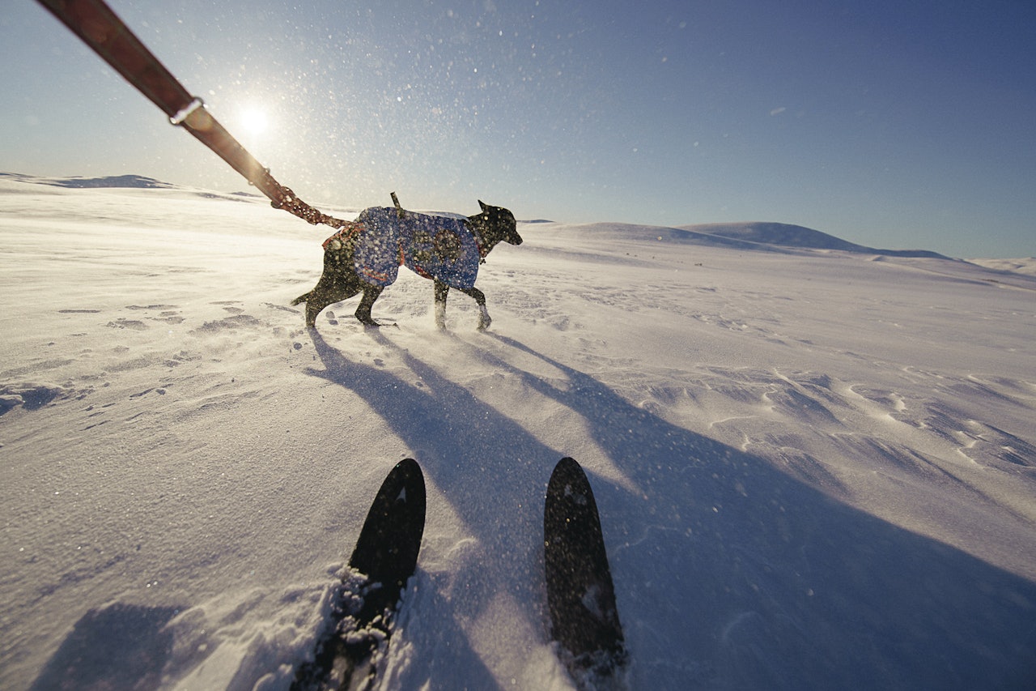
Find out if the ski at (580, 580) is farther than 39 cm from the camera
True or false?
true
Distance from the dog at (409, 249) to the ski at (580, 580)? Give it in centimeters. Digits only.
116.8
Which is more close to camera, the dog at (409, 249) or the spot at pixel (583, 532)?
spot at pixel (583, 532)
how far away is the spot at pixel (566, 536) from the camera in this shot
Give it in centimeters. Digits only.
74.2
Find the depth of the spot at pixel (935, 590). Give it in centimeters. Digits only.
75.2
